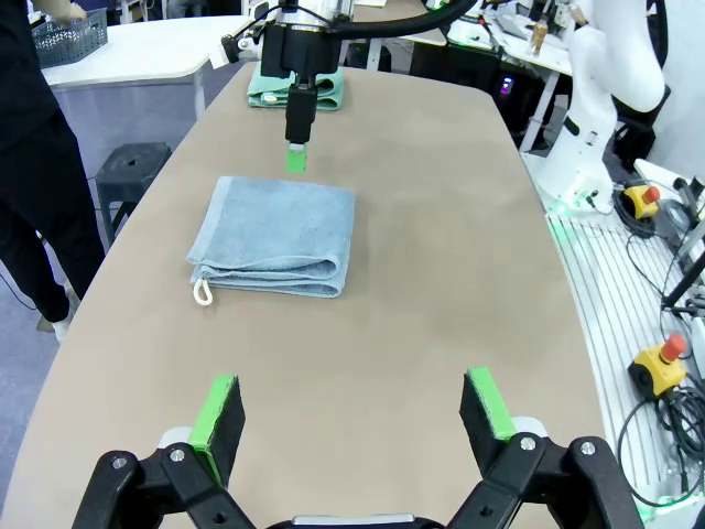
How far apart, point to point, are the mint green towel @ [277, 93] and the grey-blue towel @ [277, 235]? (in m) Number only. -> 0.372
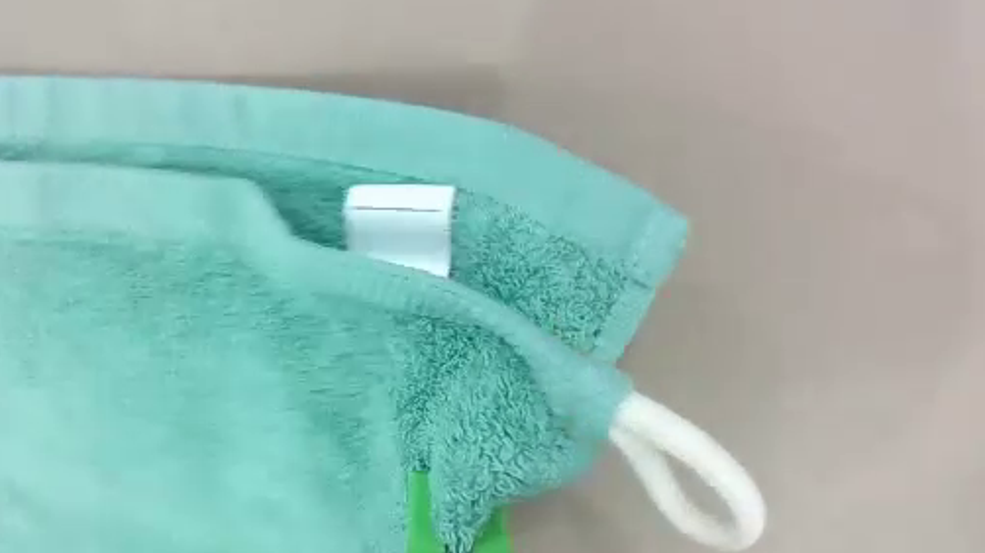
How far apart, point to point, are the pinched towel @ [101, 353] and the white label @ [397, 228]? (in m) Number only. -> 0.087
